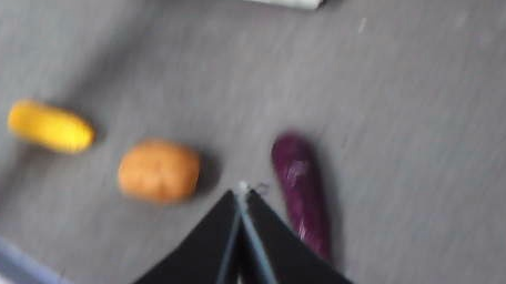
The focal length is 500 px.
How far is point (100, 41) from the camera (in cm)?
72.7
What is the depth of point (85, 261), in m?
0.54
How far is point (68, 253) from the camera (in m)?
0.55
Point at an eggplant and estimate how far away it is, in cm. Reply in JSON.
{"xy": [303, 193], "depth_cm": 45.9}
